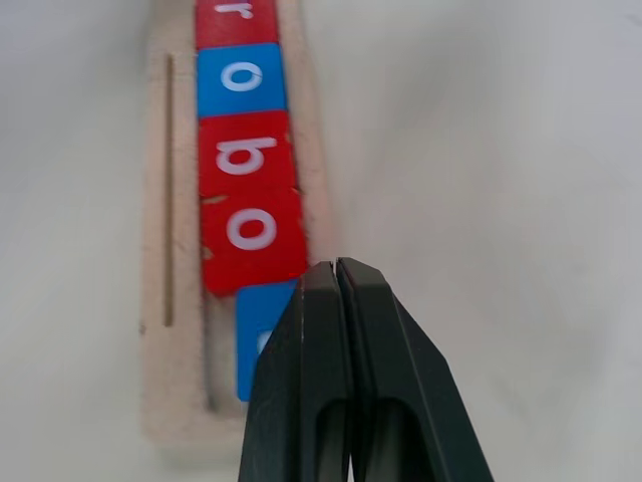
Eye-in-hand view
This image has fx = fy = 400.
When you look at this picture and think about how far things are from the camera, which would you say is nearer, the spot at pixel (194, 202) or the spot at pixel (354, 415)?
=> spot at pixel (354, 415)
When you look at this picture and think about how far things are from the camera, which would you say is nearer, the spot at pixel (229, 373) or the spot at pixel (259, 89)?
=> spot at pixel (229, 373)
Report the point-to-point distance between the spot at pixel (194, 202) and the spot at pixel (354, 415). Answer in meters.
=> 0.082
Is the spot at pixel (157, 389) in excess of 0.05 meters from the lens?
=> Yes
